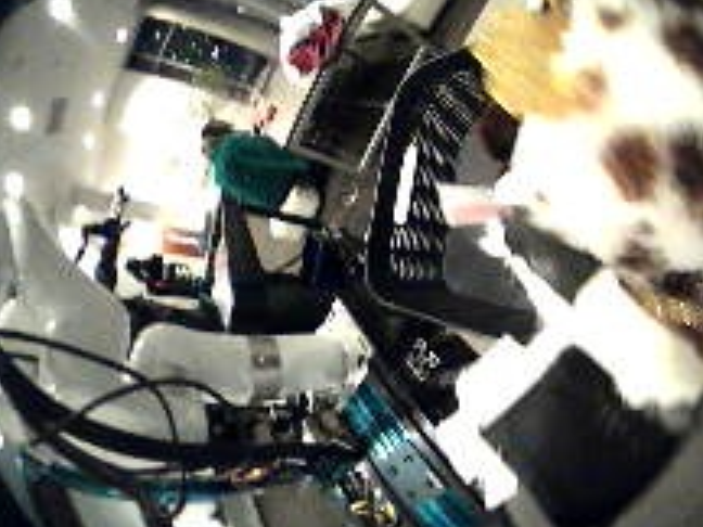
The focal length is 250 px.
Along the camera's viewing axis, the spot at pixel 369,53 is 1.859 metres out.
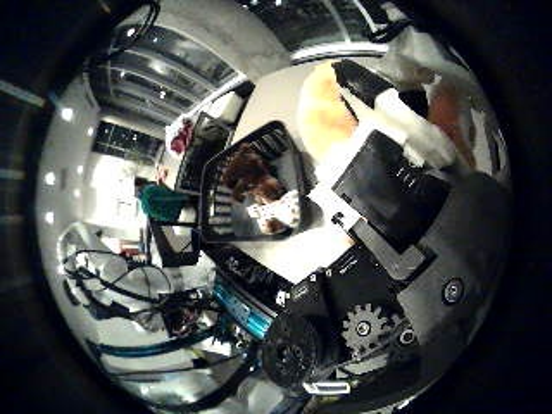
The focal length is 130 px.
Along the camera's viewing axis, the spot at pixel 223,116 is 1.553 metres out.
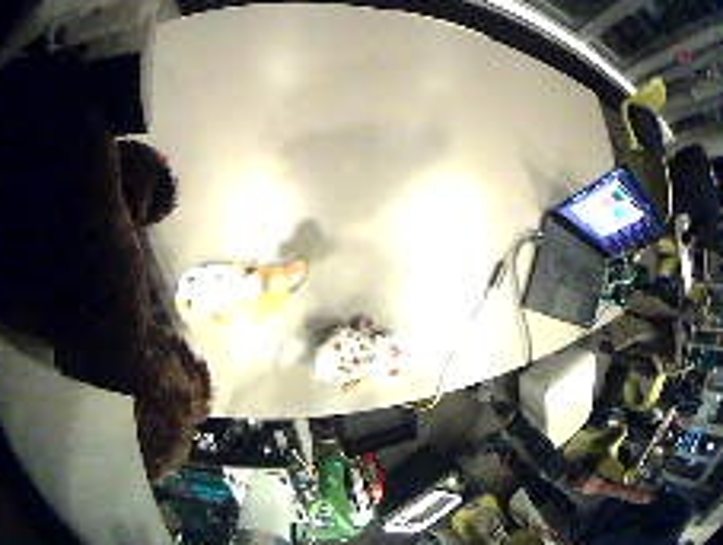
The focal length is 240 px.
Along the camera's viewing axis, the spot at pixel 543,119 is 0.479 metres out.
